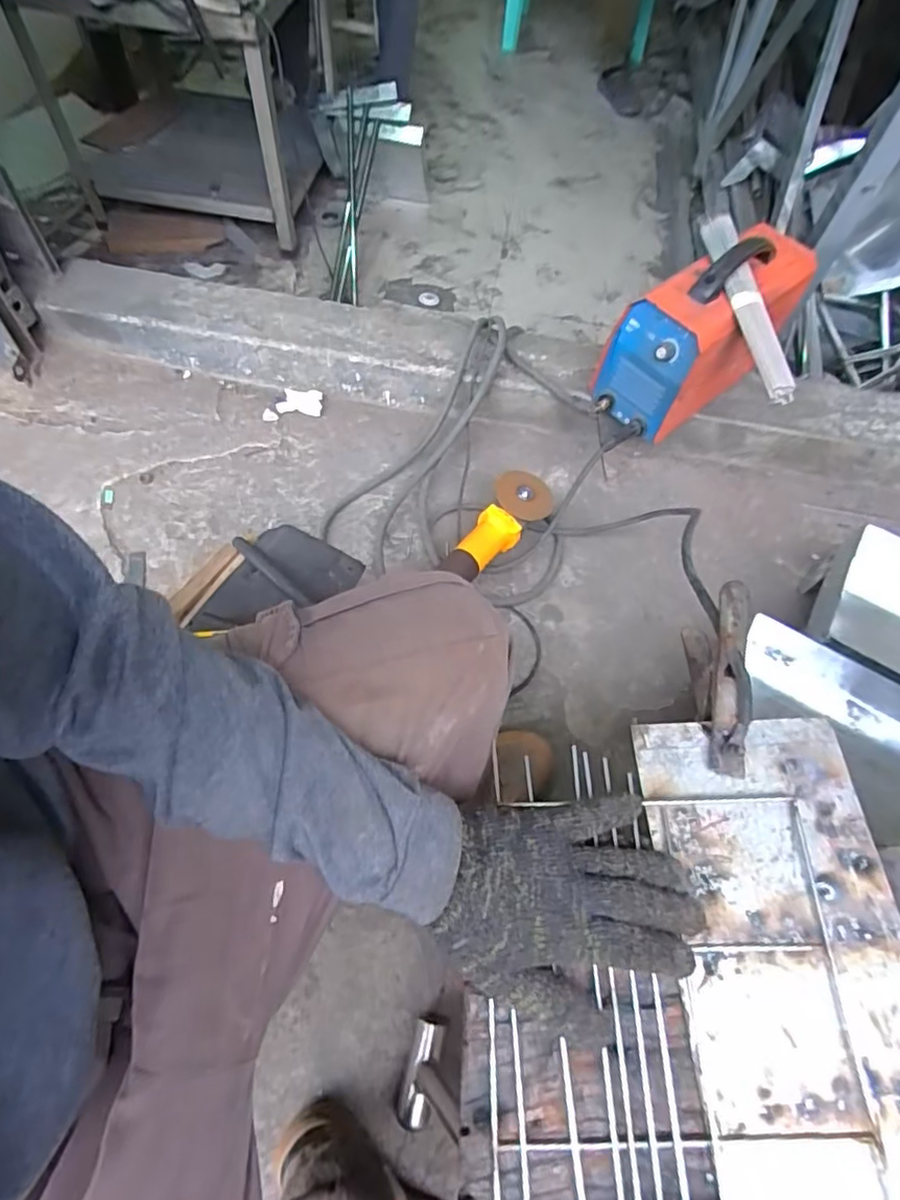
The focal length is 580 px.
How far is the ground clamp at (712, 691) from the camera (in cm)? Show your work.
Endpoints: (726, 582), (729, 776)
Physical size ≈ 16.5 cm
Size in the image = √((729 - 726)² + (776 - 582)²) = 194 px
Distance from the camera = focal length × physical size / size in the image = 580 × 16.5 / 194 = 49.3 cm
